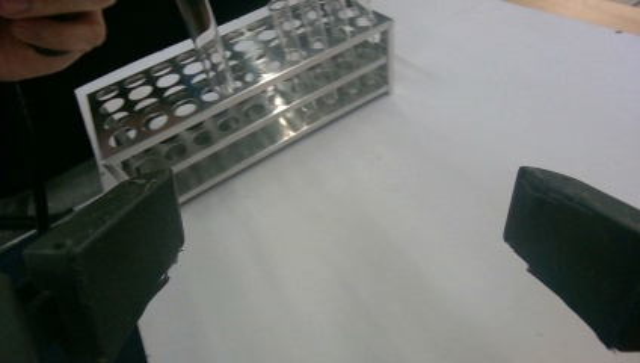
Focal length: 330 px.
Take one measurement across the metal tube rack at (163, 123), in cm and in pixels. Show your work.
True span ≈ 24.4 cm
Opposite edges: (96, 158), (391, 36)
Span in the image = sqrt((391 - 96)^2 + (158 - 36)^2) = 319 px
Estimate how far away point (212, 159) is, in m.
0.267
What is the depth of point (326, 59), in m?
0.270
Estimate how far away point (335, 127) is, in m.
0.302
